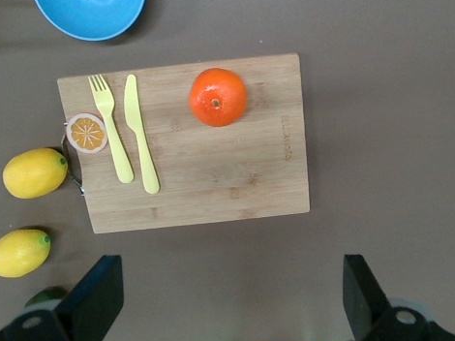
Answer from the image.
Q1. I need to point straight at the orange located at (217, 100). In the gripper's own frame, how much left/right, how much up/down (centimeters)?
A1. 4.0 to the left and 6.2 up

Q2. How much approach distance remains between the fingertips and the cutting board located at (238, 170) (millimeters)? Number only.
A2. 378

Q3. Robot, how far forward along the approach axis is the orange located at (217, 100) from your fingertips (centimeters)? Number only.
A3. 30.2

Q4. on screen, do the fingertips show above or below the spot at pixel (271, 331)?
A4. above

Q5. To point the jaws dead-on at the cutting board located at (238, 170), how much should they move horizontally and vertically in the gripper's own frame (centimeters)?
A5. 1.8 to the left and 4.3 down

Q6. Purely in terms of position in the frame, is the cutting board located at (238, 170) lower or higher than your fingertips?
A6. higher

